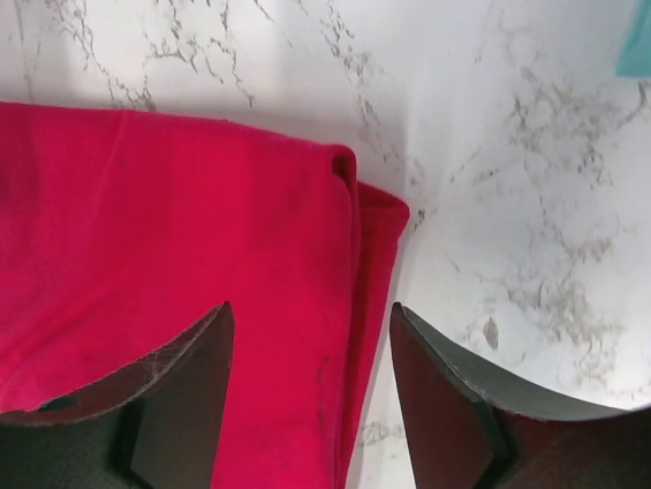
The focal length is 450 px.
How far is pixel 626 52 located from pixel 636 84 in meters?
0.01

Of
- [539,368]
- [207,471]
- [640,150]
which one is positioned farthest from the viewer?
[539,368]

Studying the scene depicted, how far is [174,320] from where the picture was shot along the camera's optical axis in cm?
21.2

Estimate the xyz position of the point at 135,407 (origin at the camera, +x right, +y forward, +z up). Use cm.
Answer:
(-3.0, 7.0, -2.6)

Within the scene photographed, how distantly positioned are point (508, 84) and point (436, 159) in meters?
0.04

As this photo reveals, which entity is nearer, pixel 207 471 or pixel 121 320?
pixel 207 471

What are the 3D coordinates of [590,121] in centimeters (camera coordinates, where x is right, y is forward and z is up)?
(8.9, 15.2, 4.1)

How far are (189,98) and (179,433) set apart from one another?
0.15 meters

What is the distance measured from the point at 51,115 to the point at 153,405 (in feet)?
0.61

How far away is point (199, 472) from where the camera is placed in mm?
105

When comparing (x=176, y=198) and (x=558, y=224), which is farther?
(x=176, y=198)

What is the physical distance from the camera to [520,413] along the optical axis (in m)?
0.07

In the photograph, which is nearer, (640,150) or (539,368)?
(640,150)

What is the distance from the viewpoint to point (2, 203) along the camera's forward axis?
22.7 centimetres

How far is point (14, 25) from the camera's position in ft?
0.73

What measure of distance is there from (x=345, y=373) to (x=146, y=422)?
0.12 meters

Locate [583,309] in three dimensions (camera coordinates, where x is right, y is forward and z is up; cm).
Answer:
(9.7, 16.9, -2.4)

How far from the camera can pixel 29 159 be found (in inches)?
8.54

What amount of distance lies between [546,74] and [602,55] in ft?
0.05

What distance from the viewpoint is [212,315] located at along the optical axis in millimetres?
133

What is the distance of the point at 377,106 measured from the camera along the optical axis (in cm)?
17.4

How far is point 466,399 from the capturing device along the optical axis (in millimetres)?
77

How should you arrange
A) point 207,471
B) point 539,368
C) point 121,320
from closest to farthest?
point 207,471, point 539,368, point 121,320
